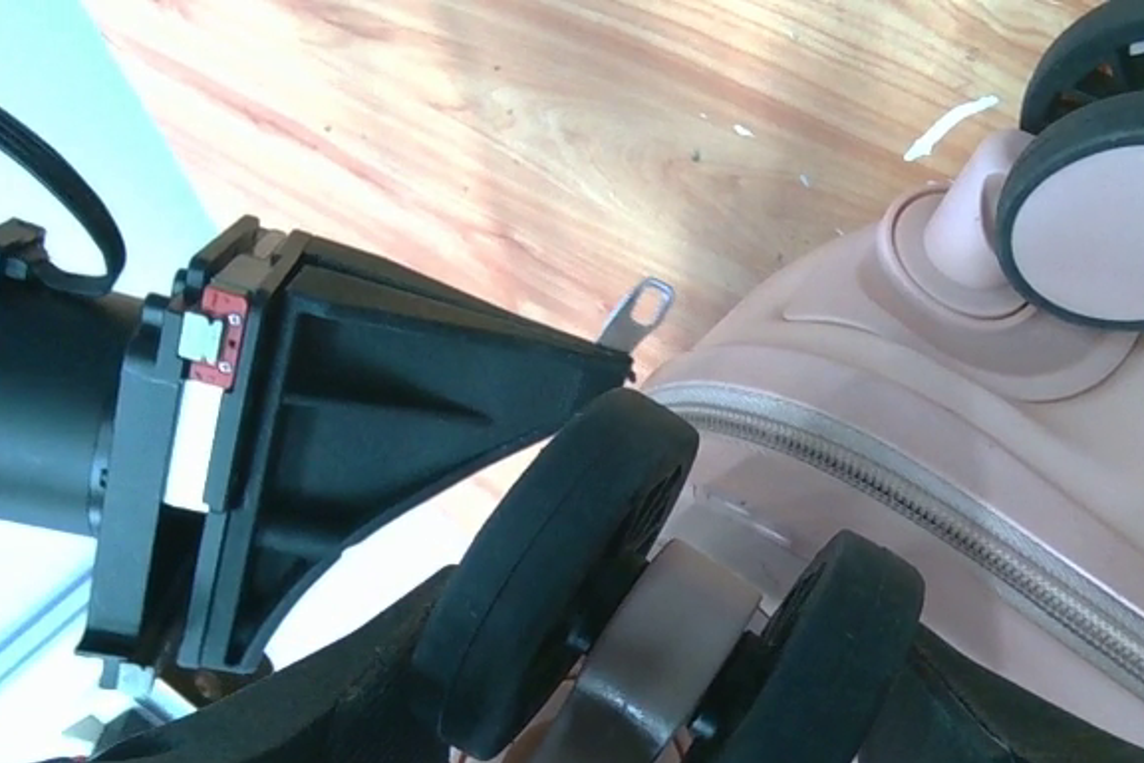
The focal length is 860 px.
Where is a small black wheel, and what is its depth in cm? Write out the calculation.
Position in the image: (557, 555)
Edges: (436, 725), (663, 408)
Apparent size = √((663 - 436)² + (725 - 408)²) = 390 px
Physical size ≈ 4.6 cm
Distance from the camera = focal length × physical size / apparent size = 860 × 4.6 / 390 = 10.1 cm
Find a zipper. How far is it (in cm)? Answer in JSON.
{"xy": [1047, 591], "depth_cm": 16.0}
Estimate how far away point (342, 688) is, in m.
0.091
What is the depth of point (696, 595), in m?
0.106
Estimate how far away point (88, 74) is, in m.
0.602
